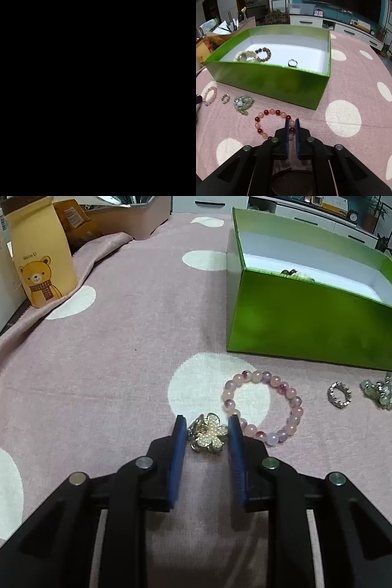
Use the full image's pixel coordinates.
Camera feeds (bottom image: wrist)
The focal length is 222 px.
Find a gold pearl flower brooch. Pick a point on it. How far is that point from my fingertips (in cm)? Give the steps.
Where the fingertips would meet: at (205, 422), depth ~ 13.1 cm
Gold pearl flower brooch: at (209, 434), depth ~ 12.1 cm
Forward = object depth - fingertip depth = 12.1 - 13.1 = -1.0 cm
Right of the fingertips ~ 0.2 cm
Down from the fingertips ~ 0.4 cm
Distance = sqrt(forward**2 + right**2 + down**2) = sqrt((-1.0)**2 + 0.2**2 + 0.4**2) = 1.1 cm
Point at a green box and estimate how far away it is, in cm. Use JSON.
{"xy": [332, 331], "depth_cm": 14.8}
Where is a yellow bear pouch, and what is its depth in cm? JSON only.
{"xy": [38, 255], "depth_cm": 15.9}
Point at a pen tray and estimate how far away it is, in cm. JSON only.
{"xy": [130, 212], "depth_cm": 28.2}
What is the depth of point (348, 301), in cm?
12.6
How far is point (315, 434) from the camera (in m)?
0.14
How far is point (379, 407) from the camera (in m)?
0.15
